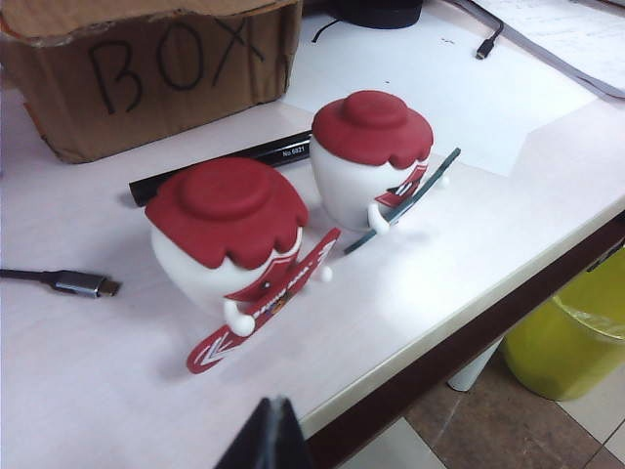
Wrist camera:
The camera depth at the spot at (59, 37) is 6.9 inches.
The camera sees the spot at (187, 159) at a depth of 12.1 inches.
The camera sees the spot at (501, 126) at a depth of 14.3 inches.
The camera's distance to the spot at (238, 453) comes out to 3.1 inches.
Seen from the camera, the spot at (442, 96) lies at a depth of 15.5 inches.
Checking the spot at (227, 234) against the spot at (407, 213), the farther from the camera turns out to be the spot at (407, 213).
